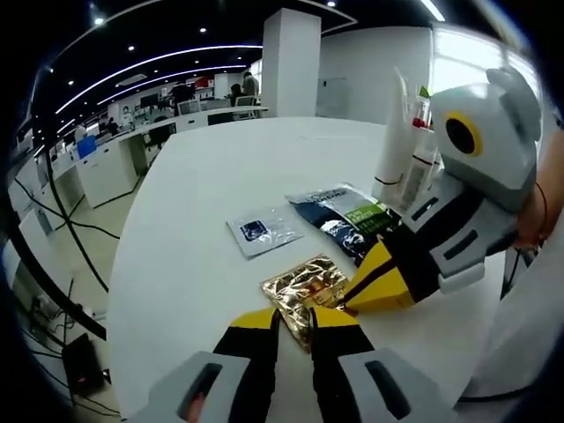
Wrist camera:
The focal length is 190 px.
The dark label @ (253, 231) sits 18.4 cm from the camera.
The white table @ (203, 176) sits 28.5 cm from the camera.
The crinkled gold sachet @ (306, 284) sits 13.7 cm from the camera.
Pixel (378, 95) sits 204.3 cm from the camera.
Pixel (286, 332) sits 10.6 cm from the camera.
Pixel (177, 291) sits 12.1 cm from the camera.
